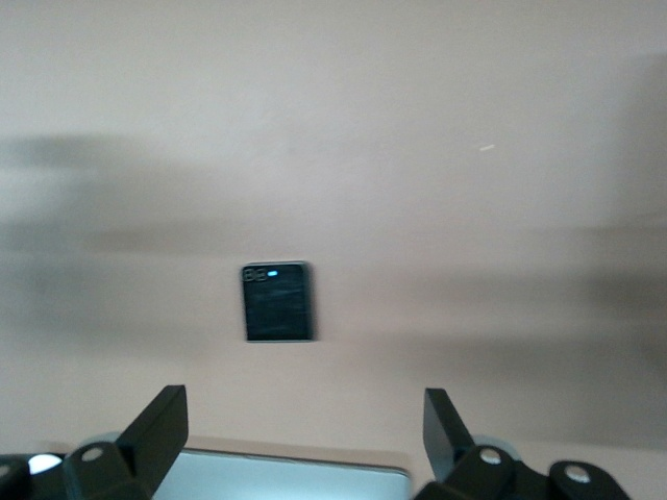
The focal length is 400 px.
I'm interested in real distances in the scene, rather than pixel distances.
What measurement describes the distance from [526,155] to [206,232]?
32.8cm

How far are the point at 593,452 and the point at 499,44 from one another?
0.40 metres

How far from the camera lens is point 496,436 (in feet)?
1.33

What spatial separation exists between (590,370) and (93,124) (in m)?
0.57

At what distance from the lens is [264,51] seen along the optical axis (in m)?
0.40

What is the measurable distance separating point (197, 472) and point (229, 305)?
19.8 centimetres

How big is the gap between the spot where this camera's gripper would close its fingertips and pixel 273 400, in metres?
0.30

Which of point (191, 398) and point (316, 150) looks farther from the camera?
point (191, 398)

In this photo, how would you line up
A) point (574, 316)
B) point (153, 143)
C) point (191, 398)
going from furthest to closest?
point (191, 398)
point (153, 143)
point (574, 316)

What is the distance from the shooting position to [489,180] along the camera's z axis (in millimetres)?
381

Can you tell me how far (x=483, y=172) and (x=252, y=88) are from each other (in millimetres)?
241

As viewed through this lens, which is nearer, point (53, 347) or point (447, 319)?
point (447, 319)

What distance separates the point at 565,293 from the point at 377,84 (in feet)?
0.88

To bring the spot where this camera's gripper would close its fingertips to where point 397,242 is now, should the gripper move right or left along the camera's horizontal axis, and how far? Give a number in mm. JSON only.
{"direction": "right", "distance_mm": 72}

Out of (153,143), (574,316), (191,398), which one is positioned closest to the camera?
(574,316)

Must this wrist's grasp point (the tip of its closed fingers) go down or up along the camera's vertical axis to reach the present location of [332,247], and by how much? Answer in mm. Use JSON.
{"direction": "up", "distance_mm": 64}

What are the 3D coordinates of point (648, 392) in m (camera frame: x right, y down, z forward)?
(0.297, 0.134, 0.380)

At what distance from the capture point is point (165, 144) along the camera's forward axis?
0.42 metres

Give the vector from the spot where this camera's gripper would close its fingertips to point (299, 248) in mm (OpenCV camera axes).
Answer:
(-27, -63, 253)

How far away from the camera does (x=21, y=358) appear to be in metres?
0.48

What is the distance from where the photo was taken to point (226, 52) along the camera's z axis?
0.40 m

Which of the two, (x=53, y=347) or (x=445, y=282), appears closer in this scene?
(x=445, y=282)

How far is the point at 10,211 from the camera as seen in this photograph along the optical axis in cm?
46.1

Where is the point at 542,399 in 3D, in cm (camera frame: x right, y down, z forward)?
(20.4, 14.6, 39.6)

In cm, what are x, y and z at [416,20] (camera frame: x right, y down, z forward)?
(7.5, -21.6, 37.4)

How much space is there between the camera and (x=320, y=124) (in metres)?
0.40

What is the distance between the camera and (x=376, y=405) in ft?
1.39
